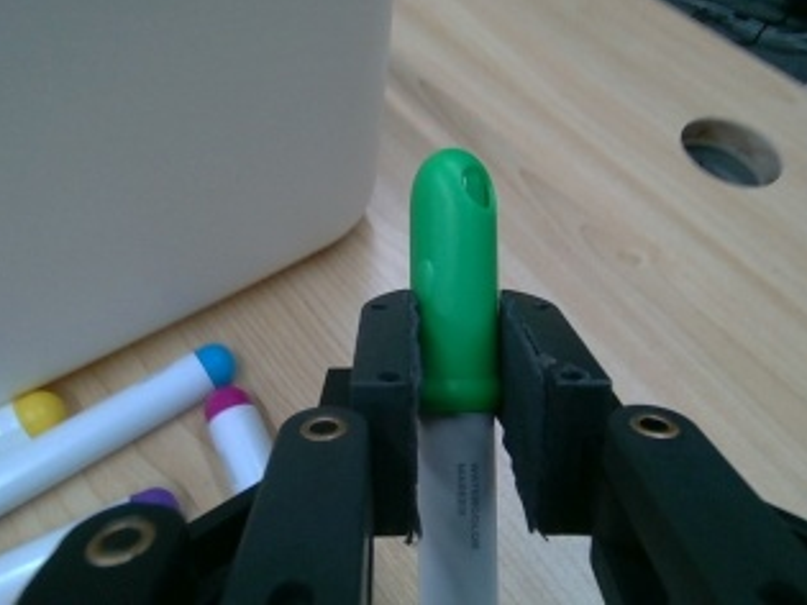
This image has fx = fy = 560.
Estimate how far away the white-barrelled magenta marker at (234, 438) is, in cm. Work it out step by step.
Physical size ≈ 1.4 cm
Opposite edges: (217, 445), (265, 427)
Size in the image = √((265 - 217)² + (445 - 427)²) = 51 px
Depth = focal length · physical size / size in the image = 560 · 1.4 / 51 = 15.4 cm
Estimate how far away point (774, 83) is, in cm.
30.8
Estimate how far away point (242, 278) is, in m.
0.187
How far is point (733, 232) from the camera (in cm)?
24.2
